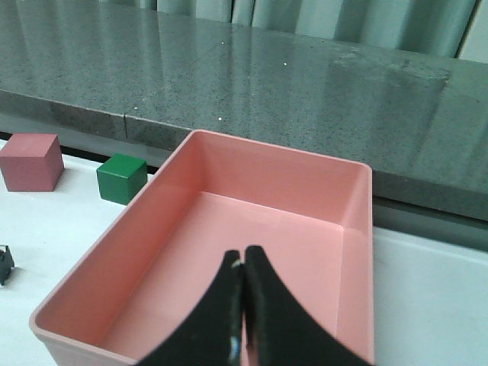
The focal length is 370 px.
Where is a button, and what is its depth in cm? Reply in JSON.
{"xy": [4, 265], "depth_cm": 39.4}
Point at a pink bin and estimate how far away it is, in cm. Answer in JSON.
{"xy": [358, 229], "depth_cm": 41.7}
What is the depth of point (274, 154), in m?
0.480
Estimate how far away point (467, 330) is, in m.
0.399
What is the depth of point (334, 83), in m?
0.721
